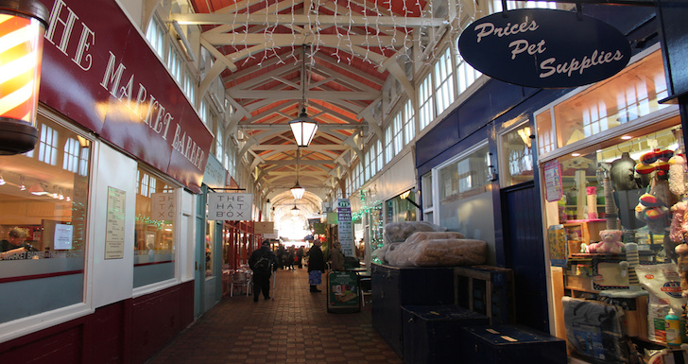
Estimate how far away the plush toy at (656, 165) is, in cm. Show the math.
Edge pixels: (636, 165), (669, 165)
Actual size ≈ 27.3 cm
Size in pixels = 669 - 636 = 33 px
Focal length ≈ 450 px
Distance from the camera = focal length * actual size / size in pixels = 450 * 27.3 / 33 = 372.3 cm
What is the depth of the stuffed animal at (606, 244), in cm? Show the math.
Edge pixels: (588, 245), (624, 245)
Actual size ≈ 33.1 cm
Size in pixels = 624 - 588 = 36 px
Distance from the camera = focal length * actual size / size in pixels = 450 * 33.1 / 36 = 413.8 cm
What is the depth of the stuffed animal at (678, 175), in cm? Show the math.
Edge pixels: (676, 154), (677, 195)
Actual size ≈ 31.3 cm
Size in pixels = sqrt((677 - 676)^2 + (195 - 154)^2) = 41 px
Distance from the camera = focal length * actual size / size in pixels = 450 * 31.3 / 41 = 343.5 cm
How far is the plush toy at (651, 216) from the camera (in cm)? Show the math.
Edge pixels: (638, 199), (667, 227)
Actual size ≈ 32.1 cm
Size in pixels = sqrt((667 - 638)^2 + (227 - 199)^2) = 40 px
Distance from the camera = focal length * actual size / size in pixels = 450 * 32.1 / 40 = 361.1 cm
